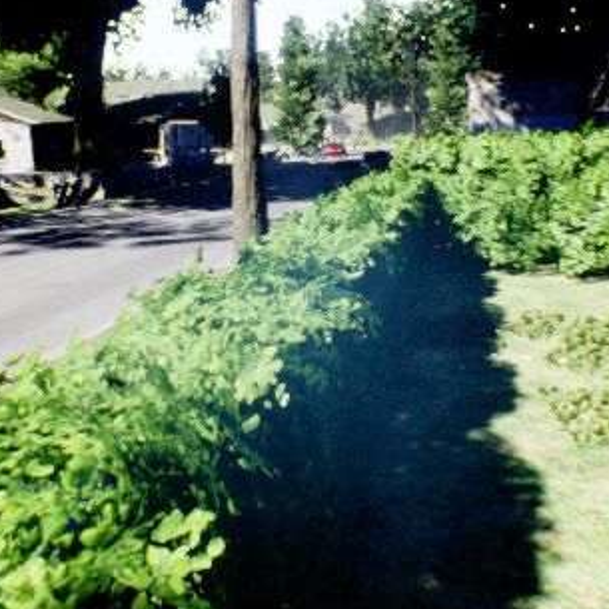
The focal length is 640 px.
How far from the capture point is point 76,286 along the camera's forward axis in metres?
14.4

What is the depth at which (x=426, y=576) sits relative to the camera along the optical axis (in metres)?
5.04

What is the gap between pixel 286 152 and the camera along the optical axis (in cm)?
6603

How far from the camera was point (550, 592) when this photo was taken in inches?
190

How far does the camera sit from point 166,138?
2926 inches

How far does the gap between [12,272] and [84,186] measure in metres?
16.3

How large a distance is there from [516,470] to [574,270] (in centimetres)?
741

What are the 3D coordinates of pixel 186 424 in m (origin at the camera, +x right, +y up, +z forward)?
(-0.45, -0.43, 2.52)

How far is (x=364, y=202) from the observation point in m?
7.64

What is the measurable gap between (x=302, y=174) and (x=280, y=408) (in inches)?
1705

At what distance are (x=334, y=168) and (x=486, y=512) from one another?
2637 cm

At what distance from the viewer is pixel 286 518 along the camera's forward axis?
3.43 metres

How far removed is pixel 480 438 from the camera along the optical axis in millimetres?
6977

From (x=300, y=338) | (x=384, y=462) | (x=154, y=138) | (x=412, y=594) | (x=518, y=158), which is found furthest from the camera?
(x=154, y=138)

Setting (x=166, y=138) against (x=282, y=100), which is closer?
(x=282, y=100)

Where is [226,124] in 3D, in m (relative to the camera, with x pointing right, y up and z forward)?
(-5.12, 11.90, 40.50)

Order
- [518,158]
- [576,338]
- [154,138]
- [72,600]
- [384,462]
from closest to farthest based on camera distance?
[72,600]
[384,462]
[576,338]
[518,158]
[154,138]

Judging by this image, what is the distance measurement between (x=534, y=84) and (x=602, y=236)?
4947 centimetres

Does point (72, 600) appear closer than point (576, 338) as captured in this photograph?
Yes

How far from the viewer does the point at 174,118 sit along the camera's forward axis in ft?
173

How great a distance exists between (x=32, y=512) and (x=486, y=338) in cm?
851

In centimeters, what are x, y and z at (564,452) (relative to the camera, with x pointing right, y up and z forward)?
(257, -141, 663)

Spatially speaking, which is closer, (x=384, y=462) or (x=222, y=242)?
(x=384, y=462)
